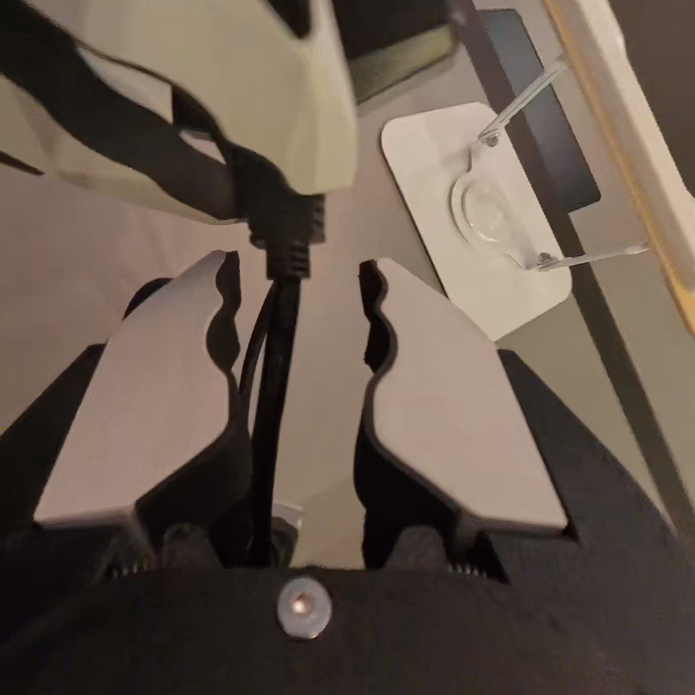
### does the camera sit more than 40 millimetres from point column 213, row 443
Yes

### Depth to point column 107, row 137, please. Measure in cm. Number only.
8.7

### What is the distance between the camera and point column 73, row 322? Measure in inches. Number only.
10.5

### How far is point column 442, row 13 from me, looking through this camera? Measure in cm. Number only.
10.1

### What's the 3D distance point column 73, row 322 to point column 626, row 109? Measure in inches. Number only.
14.1

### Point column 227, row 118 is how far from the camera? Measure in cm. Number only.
7.6

